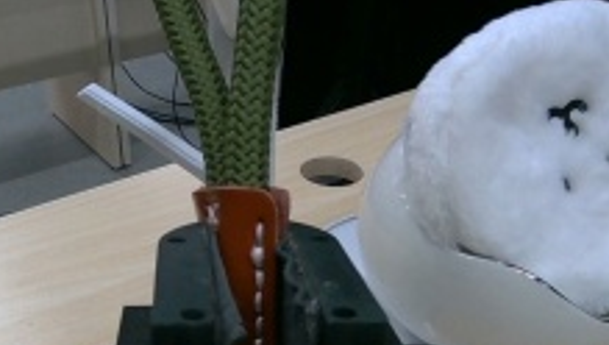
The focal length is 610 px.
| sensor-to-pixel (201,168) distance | 19.5 cm. |
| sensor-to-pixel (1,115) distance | 202.5 cm. |
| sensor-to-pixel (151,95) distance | 208.9 cm. |
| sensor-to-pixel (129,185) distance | 45.7 cm. |
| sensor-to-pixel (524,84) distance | 26.0 cm. |
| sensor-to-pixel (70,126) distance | 192.1 cm. |
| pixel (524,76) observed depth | 26.0 cm. |
